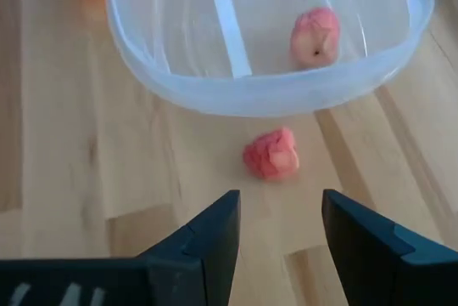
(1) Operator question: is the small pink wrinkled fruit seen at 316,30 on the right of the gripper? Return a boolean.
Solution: True
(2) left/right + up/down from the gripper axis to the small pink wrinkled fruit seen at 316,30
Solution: 2.2 cm to the right and 6.7 cm up
